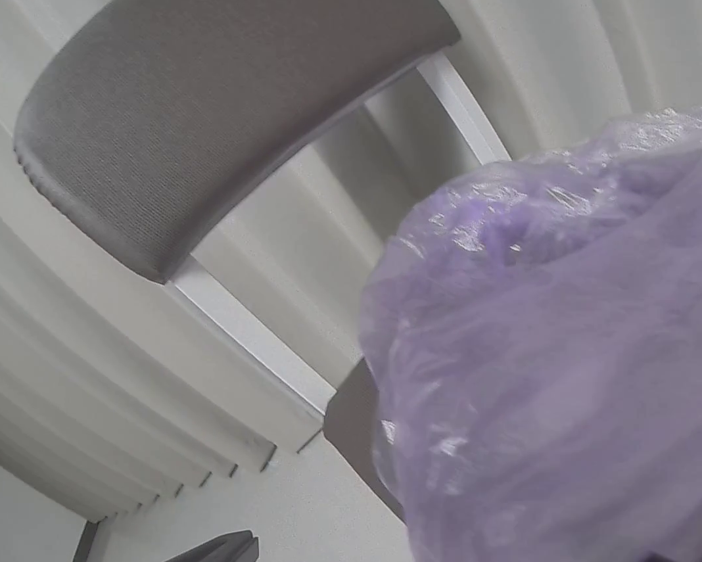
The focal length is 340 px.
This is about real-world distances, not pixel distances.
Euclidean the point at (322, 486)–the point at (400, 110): 82 cm
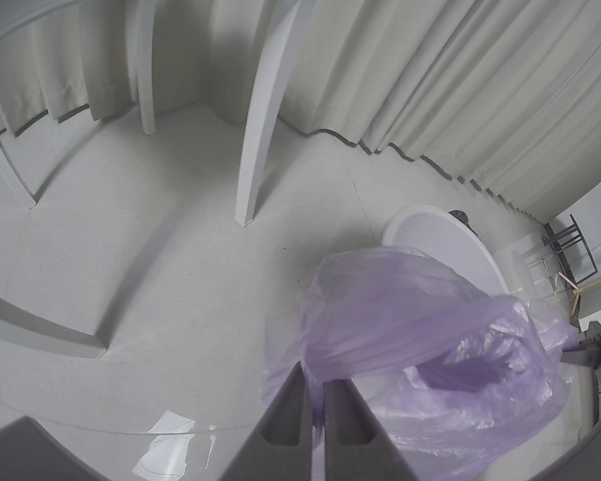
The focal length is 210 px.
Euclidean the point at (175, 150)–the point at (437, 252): 58 cm
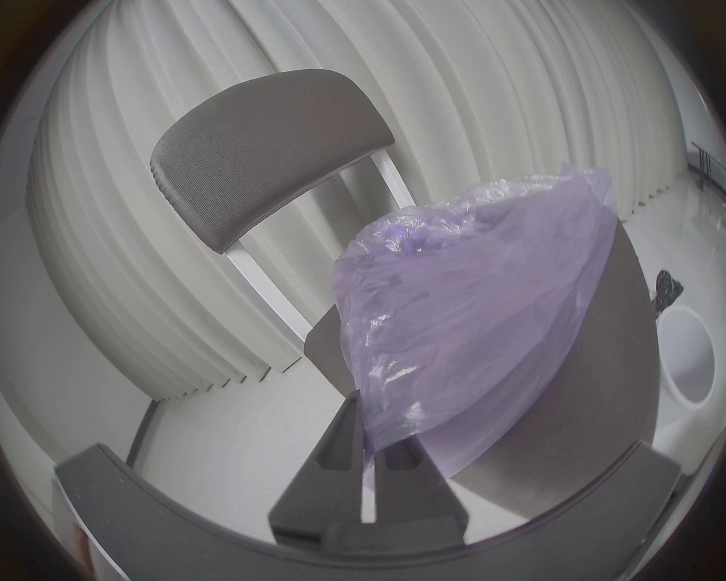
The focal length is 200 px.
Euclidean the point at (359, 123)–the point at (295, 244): 36 cm
